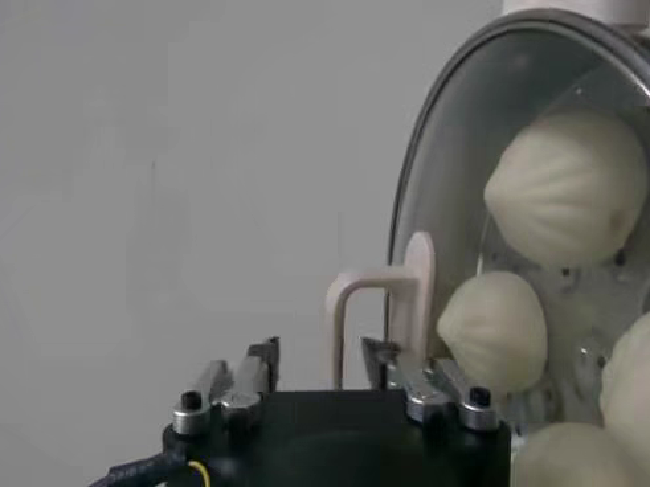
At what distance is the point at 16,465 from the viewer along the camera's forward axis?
0.515 meters

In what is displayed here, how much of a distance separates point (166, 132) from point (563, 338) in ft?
1.460

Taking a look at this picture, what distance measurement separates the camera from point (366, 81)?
50.6 cm

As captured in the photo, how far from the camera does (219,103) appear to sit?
1.639 ft

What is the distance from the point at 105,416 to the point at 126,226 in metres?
0.239

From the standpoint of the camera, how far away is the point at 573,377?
0.240 meters

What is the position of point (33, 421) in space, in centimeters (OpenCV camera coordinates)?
(-36.3, 22.1, 51.3)

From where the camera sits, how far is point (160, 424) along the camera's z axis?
20.78 inches

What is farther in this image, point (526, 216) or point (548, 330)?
point (548, 330)

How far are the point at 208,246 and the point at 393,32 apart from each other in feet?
1.075

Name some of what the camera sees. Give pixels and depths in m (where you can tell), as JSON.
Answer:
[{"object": "steamed baozi", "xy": [567, 170], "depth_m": 0.200}, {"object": "cover", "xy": [454, 199]}]

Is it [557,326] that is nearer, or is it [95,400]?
[557,326]

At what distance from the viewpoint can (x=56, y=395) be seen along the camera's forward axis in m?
0.513

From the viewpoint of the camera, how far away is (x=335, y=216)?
522 millimetres

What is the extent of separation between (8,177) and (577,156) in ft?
1.855

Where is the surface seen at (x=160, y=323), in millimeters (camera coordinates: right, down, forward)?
(-201, 98, 518)

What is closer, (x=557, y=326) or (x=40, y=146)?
(x=557, y=326)

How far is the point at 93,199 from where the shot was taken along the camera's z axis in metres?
0.499
